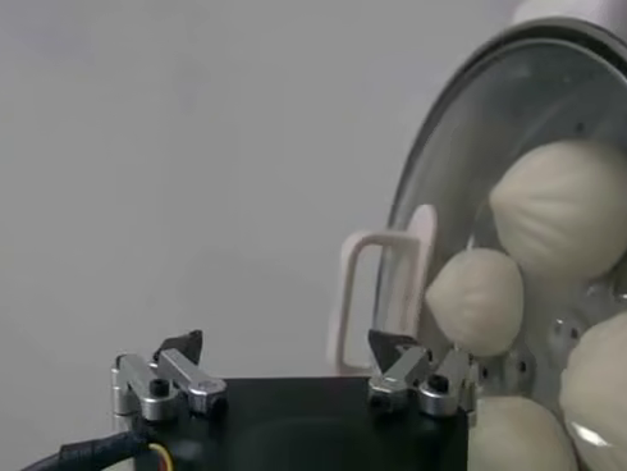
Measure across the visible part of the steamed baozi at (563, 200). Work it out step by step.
Real span ≈ 7.1 cm
Edges: (527, 152), (613, 265)
Span in pixels = √((613 − 527)² + (265 − 152)²) = 142 px
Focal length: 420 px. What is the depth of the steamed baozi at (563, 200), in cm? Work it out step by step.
Depth = focal length × real span ÷ span in pixels = 420 × 7.1 ÷ 142 = 21.0 cm
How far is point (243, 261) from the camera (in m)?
0.572
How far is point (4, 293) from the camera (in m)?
0.606
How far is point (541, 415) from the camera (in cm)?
23.1
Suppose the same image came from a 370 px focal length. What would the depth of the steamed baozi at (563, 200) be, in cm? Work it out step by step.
Depth = focal length × real span ÷ span in pixels = 370 × 7.1 ÷ 142 = 18.5 cm
